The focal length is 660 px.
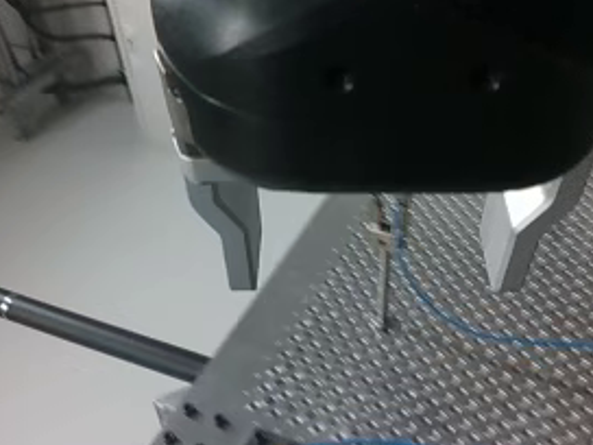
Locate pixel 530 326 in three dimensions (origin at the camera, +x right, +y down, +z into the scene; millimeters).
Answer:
(221, 98, 617)

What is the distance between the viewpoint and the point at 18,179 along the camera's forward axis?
82.74 inches

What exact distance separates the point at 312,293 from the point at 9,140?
191.6cm

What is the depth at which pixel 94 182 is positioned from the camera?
206.8 cm

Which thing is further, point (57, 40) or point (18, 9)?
point (57, 40)

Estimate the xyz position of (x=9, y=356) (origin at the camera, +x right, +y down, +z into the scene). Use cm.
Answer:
(-67.6, 31.7, 159.4)

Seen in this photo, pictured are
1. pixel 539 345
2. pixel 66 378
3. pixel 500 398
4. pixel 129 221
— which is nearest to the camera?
pixel 500 398

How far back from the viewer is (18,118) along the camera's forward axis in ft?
7.255

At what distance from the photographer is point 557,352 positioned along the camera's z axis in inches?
23.32

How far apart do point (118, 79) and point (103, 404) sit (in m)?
1.252

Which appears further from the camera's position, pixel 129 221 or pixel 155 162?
pixel 155 162

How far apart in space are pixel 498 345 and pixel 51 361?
1.252 meters

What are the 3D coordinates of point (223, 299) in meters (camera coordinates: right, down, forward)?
(-0.181, 0.193, 1.651)

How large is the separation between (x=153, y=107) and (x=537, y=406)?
171.6 centimetres

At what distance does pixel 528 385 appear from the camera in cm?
56.9

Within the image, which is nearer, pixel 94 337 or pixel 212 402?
pixel 212 402

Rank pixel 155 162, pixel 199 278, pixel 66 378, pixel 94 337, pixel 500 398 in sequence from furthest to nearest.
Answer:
1. pixel 155 162
2. pixel 199 278
3. pixel 66 378
4. pixel 94 337
5. pixel 500 398

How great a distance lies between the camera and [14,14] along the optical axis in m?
2.178

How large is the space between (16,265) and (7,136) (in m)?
0.688

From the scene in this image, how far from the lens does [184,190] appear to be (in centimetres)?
200.1

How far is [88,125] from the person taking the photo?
2.333 metres

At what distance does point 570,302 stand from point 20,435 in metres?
1.225

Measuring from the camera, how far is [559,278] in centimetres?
66.2
